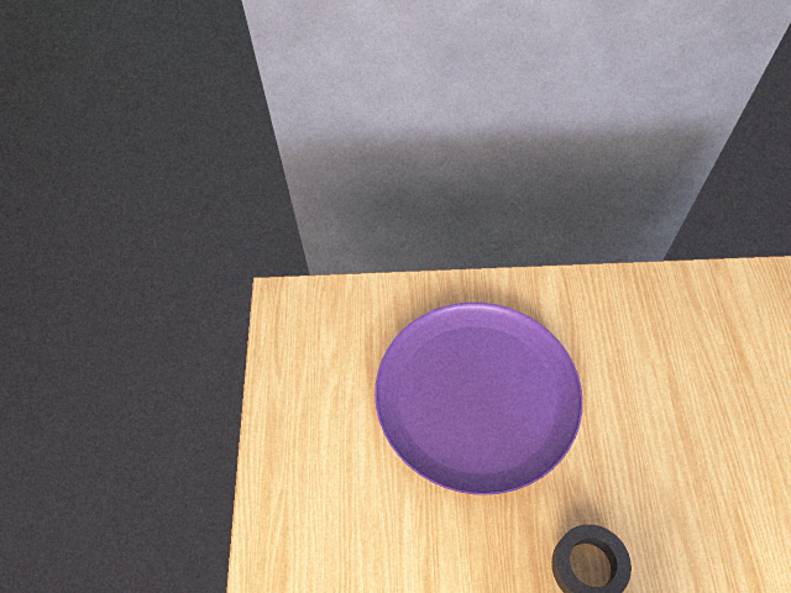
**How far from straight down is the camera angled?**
About 31 deg.

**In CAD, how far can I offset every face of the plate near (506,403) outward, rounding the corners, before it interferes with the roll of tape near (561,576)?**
About 0.041 m.

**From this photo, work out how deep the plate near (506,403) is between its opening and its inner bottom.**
About 0.010 m.

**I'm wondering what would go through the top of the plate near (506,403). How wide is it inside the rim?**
About 0.160 m.

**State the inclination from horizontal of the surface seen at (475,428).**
About 0 deg.

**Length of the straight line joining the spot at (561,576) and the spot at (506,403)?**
About 0.135 m.

